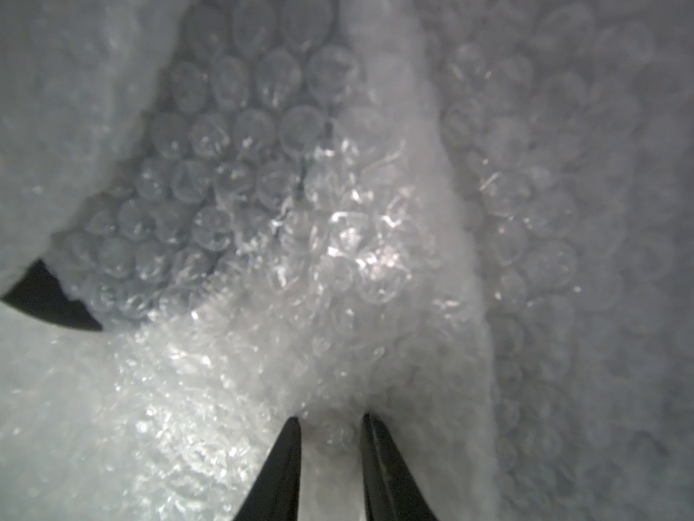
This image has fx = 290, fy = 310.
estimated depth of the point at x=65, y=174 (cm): 7.6
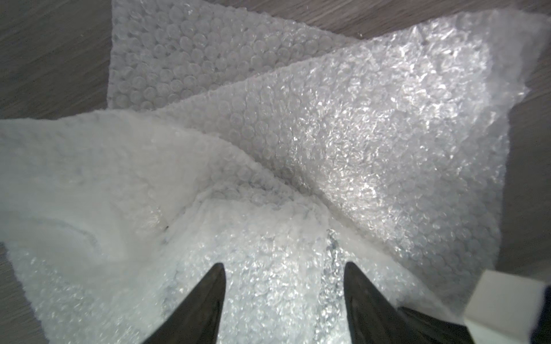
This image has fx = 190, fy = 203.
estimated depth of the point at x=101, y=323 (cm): 16.0
